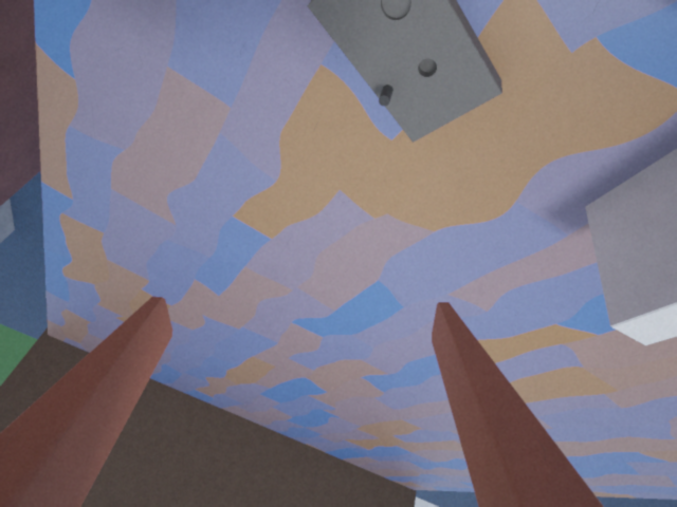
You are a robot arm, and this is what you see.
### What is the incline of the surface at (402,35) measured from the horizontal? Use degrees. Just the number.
0

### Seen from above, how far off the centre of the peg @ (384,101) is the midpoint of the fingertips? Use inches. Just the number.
1.0

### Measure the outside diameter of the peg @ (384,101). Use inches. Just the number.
0.3

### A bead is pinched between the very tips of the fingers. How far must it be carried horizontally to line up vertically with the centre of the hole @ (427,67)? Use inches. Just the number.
0.9

